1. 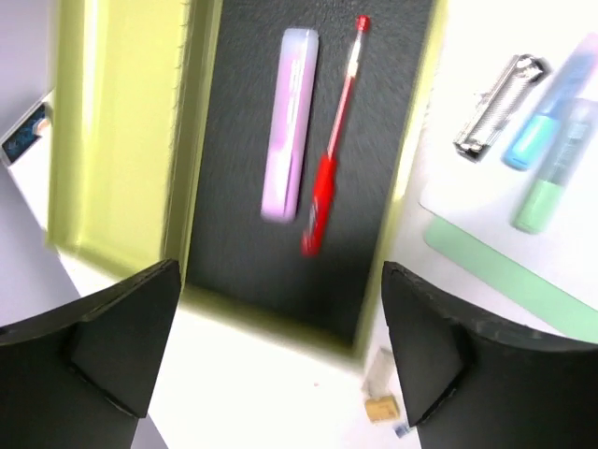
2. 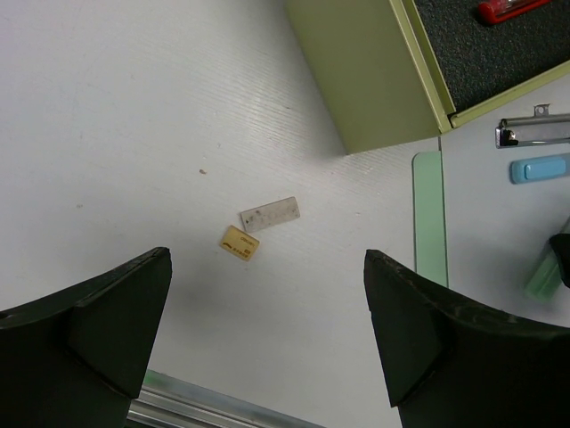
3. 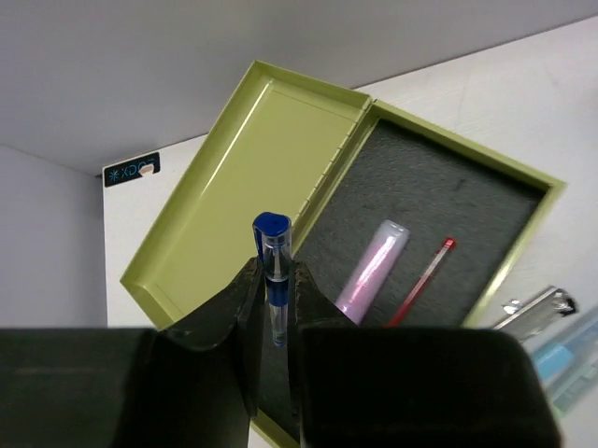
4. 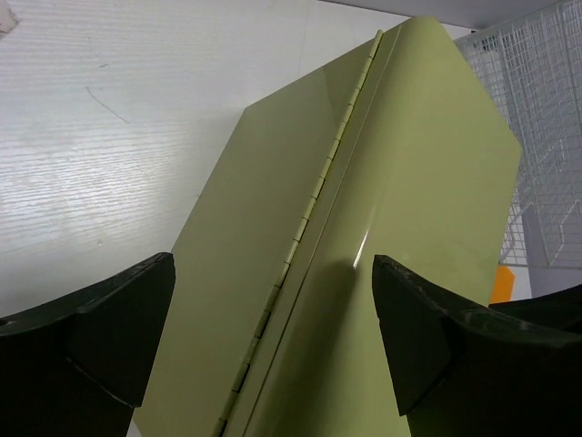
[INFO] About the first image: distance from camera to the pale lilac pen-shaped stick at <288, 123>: 229mm
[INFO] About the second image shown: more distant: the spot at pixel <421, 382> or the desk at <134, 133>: The desk at <134, 133>
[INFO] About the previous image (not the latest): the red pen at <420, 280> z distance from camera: 283mm
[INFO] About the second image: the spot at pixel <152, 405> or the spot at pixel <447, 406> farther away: The spot at pixel <152, 405>
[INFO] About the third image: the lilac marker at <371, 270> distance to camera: 287mm
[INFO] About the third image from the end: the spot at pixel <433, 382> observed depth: 83mm
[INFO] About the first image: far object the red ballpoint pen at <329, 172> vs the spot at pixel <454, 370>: The red ballpoint pen at <329, 172>
